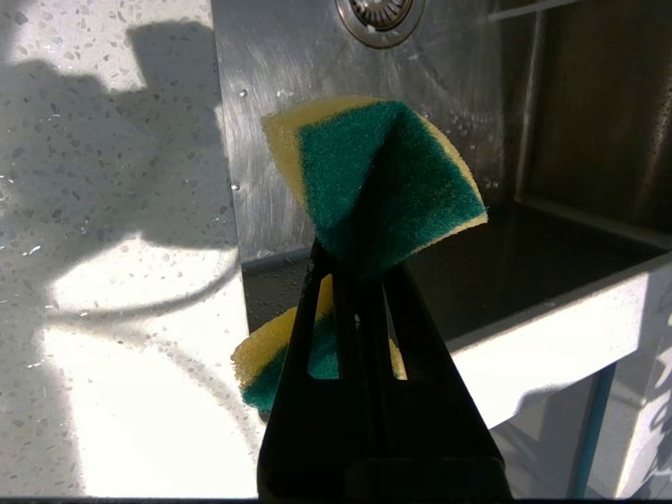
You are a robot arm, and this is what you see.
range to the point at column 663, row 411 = 625 mm
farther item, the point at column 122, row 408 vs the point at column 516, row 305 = the point at column 516, row 305
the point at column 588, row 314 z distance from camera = 434 mm
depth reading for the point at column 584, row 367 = 463 mm
